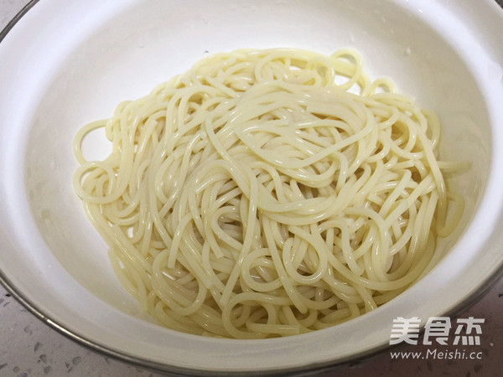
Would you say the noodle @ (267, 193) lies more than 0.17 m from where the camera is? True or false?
true
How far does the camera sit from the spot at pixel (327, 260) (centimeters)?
22.9
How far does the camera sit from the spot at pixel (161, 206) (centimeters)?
24.7
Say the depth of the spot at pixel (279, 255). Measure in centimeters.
23.3
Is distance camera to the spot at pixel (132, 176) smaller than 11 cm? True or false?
false
